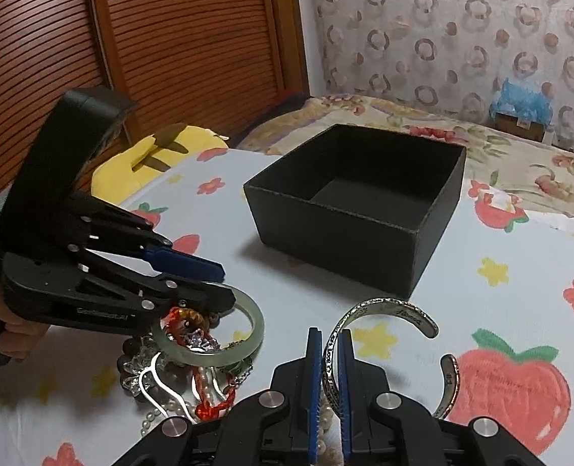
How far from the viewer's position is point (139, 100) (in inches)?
31.87

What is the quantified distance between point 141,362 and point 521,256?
10.99 inches

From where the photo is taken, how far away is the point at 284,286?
0.22 meters

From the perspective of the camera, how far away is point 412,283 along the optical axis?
0.17 meters

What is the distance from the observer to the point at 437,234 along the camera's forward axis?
0.645 feet

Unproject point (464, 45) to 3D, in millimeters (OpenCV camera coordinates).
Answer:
(1002, -1170, 1399)

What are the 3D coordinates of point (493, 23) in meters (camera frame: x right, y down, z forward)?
(1.113, -1.267, 1.197)

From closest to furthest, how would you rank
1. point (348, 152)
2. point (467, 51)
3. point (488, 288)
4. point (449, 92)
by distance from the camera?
point (488, 288)
point (348, 152)
point (467, 51)
point (449, 92)

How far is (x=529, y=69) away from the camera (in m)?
1.22

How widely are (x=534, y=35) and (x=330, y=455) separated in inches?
81.49

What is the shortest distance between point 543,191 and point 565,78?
1192 mm

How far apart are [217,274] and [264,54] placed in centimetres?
120.2

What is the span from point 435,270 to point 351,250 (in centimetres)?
6.6

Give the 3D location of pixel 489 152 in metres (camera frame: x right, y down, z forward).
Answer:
(0.684, -0.297, 0.885)

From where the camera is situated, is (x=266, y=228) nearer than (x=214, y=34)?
Yes

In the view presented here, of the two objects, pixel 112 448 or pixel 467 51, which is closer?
pixel 112 448

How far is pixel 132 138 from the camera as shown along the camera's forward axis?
0.83 m

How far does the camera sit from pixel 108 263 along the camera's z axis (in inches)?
5.82

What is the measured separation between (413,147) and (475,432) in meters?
0.24

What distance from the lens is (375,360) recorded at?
158mm

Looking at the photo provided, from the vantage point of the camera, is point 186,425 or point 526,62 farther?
point 526,62

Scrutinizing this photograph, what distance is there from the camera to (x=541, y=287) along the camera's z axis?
162 millimetres

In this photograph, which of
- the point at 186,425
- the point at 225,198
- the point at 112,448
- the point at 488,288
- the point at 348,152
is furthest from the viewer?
the point at 225,198
